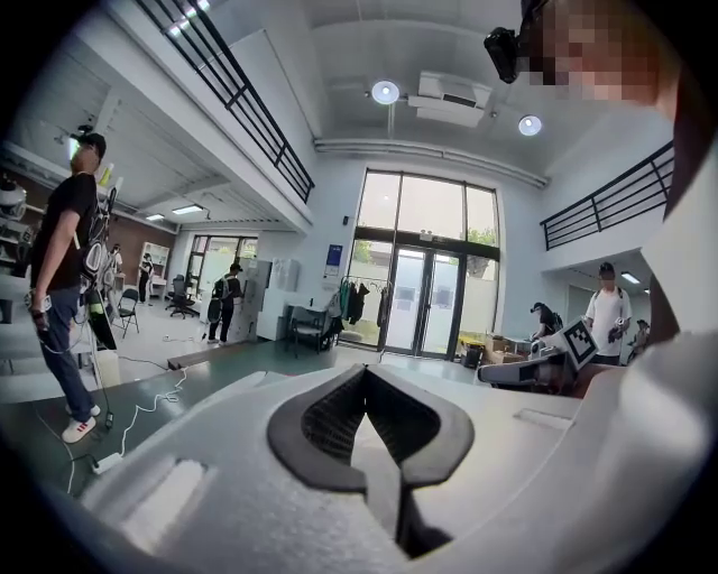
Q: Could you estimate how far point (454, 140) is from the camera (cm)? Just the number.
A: 319.9
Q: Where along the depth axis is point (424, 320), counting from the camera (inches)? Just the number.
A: 136.3
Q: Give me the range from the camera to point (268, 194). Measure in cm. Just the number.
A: 219.7
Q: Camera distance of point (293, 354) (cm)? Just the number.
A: 257.0
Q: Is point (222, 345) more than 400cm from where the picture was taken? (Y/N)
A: N
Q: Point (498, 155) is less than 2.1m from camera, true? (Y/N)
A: N
